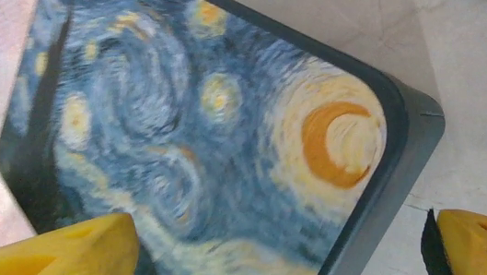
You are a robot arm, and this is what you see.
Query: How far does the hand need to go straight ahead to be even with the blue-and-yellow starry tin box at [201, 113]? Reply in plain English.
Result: Only counting the approach direction, the blue-and-yellow starry tin box at [201, 113] is forward of the fingertip plane by 2.7cm.
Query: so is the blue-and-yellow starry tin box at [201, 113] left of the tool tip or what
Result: Yes
